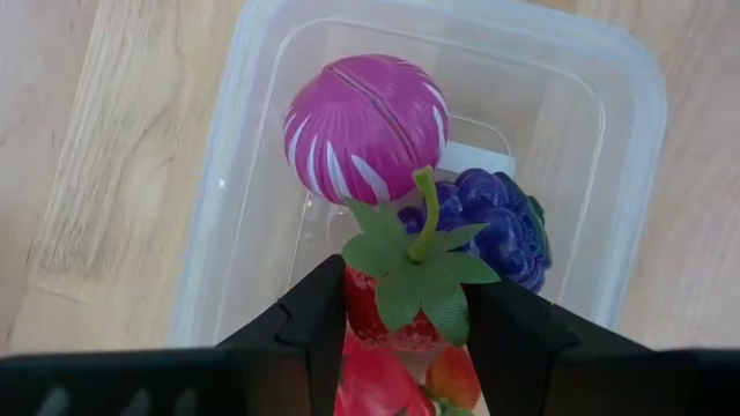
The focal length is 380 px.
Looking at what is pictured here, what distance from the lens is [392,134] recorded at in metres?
0.107

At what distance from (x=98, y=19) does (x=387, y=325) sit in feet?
0.564

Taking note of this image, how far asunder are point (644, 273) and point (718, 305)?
0.111 ft

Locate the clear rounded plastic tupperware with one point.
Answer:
(630, 105)

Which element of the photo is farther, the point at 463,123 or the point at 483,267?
the point at 463,123

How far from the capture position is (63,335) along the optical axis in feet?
0.523

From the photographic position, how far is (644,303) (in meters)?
0.155

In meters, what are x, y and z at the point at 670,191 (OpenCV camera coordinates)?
(0.122, -0.008, 0.153)

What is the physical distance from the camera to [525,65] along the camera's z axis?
0.151 meters

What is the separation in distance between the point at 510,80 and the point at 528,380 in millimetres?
122

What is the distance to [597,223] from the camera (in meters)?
0.154

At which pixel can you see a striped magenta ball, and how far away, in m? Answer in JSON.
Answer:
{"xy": [364, 125], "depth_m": 0.106}

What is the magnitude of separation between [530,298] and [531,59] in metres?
0.113

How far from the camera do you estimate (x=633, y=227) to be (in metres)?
0.154

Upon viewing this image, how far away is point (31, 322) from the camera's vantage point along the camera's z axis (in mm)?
159

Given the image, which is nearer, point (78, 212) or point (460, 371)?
point (460, 371)

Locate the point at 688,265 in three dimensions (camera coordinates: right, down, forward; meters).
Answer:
(0.131, 0.023, 0.154)

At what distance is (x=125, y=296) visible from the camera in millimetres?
158

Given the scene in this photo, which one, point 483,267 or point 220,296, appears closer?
point 483,267
